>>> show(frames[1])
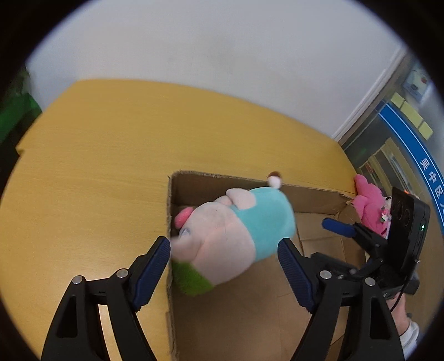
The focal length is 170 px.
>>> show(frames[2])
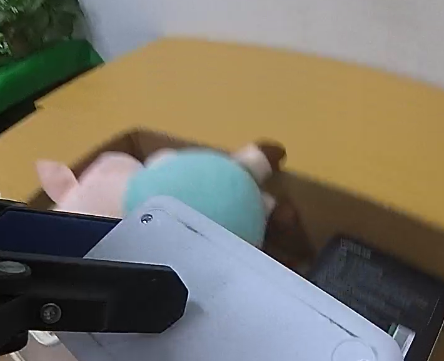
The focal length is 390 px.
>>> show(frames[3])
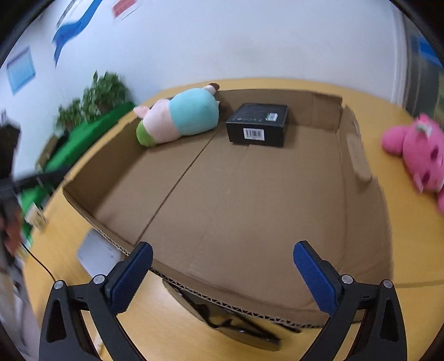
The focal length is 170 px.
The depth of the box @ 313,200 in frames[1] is 34.2 cm.
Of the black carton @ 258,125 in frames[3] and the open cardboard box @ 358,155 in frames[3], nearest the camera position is the open cardboard box.
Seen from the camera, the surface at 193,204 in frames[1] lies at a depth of 28.0 cm.
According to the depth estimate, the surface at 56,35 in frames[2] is 106.8 cm from the camera.
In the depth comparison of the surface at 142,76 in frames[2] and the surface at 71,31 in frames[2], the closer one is the surface at 142,76 in frames[2].
